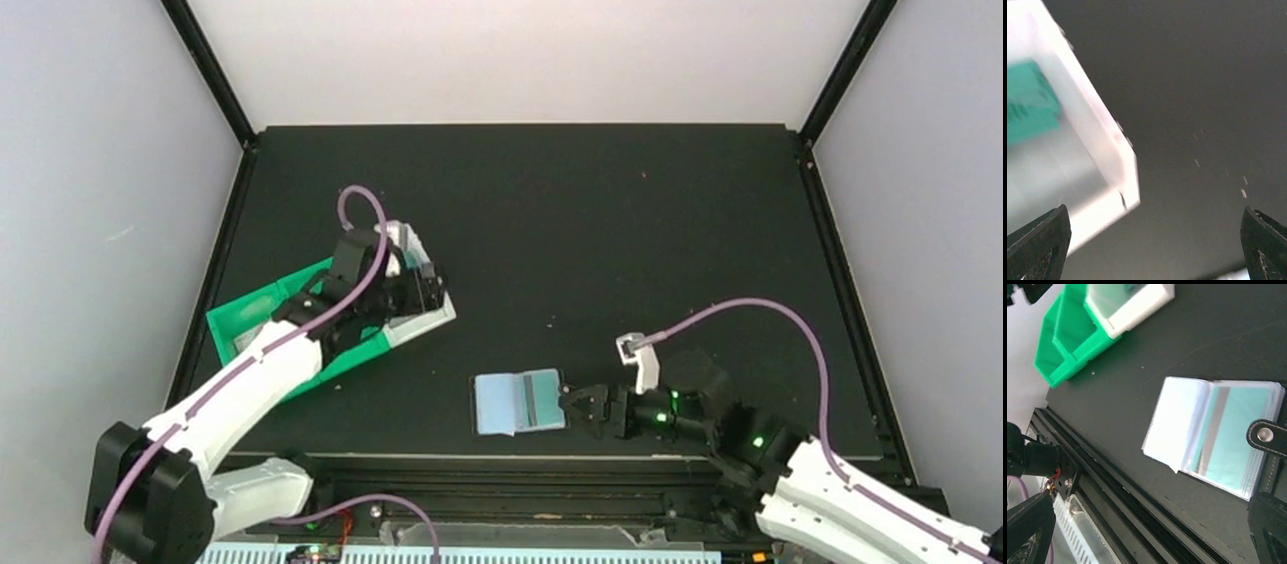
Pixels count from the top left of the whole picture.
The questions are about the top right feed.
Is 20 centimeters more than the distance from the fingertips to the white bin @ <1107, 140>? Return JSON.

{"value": true}

